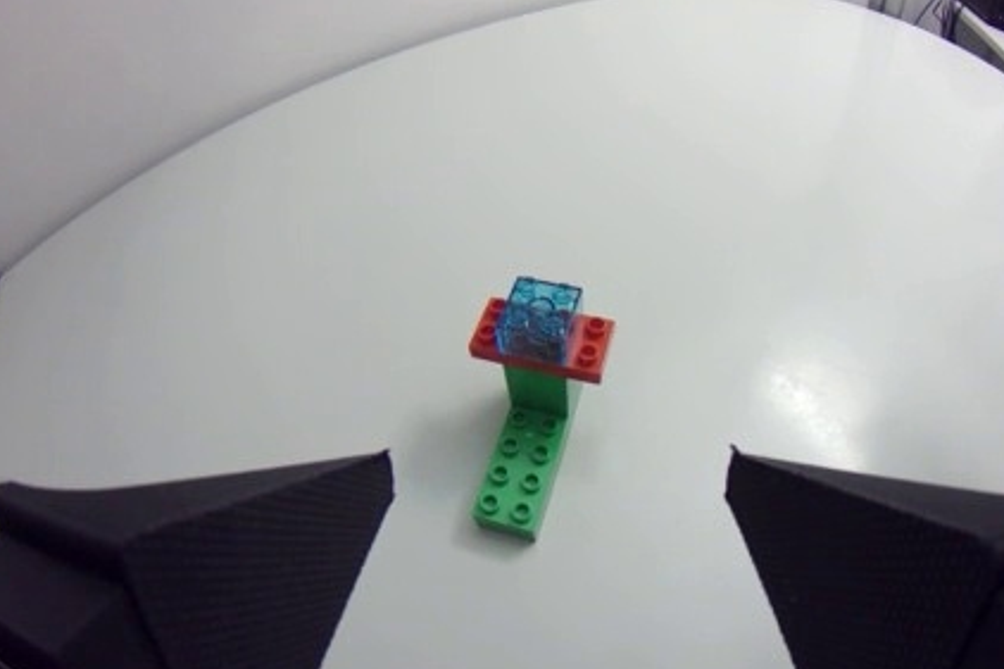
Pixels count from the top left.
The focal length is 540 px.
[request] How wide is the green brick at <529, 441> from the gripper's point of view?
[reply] 3.2 centimeters.
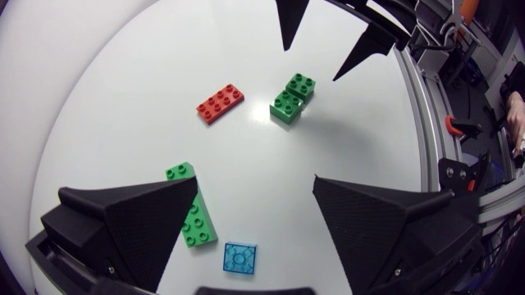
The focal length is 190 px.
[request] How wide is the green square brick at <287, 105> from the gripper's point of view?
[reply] 3.3 centimeters.
